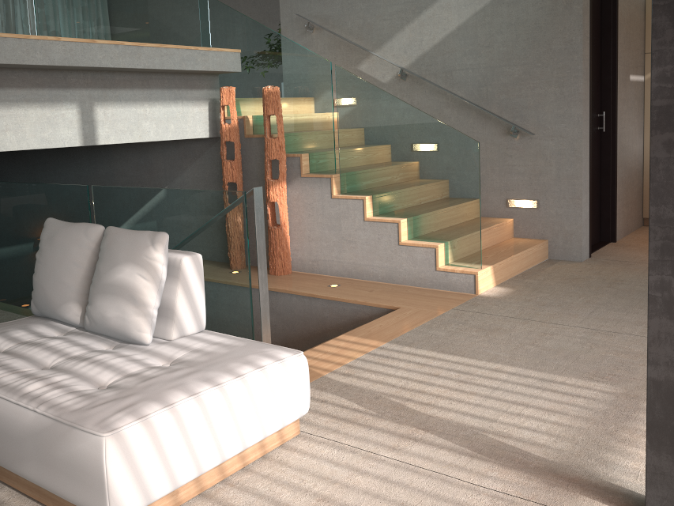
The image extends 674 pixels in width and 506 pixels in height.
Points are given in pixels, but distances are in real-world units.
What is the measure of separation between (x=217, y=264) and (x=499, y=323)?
1.84 meters

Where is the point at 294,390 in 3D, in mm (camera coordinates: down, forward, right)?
(560, 2890, -174)

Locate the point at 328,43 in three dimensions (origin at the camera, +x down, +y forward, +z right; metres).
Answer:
(-2.21, 7.25, -0.09)

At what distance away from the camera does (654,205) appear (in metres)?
2.12

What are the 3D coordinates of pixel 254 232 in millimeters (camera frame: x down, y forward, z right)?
(-187, 6421, -763)

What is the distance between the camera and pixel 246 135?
626 centimetres

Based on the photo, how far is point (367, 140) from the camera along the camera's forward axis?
5589 mm

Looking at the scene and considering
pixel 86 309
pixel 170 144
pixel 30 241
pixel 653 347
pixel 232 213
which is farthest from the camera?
pixel 170 144

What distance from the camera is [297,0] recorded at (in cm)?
739

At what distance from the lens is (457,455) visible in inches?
111

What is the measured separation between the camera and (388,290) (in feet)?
17.7

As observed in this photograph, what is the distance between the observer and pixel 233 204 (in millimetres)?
3625

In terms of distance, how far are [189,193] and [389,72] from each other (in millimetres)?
3645

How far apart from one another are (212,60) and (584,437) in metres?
4.34

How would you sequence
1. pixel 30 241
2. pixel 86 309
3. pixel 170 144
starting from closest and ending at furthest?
pixel 86 309
pixel 30 241
pixel 170 144

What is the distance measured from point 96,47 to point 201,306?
269cm

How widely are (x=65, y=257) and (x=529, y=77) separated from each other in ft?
14.1

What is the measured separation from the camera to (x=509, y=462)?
2.73 metres

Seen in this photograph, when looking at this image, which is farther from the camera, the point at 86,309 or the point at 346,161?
the point at 346,161

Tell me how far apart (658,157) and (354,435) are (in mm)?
1663

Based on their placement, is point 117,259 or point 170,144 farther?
point 170,144

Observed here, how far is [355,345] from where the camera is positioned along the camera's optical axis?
4.15 m

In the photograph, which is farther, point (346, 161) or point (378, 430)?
point (346, 161)
